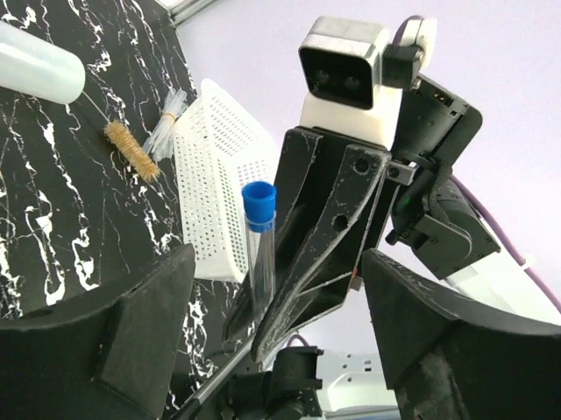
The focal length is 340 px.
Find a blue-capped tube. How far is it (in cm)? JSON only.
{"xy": [259, 194], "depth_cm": 13.3}
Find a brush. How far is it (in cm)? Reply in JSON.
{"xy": [117, 133], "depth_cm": 45.3}
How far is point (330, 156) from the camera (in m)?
0.198
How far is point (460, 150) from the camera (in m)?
0.255
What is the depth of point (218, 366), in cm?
50.9
